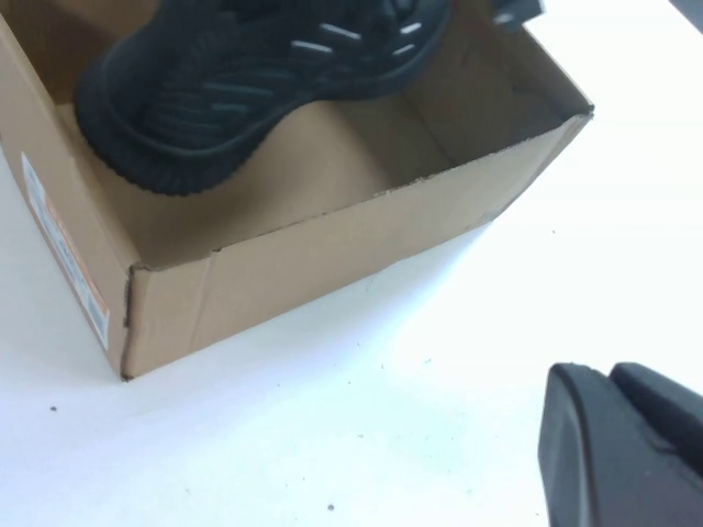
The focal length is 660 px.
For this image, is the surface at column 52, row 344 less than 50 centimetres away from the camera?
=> Yes.
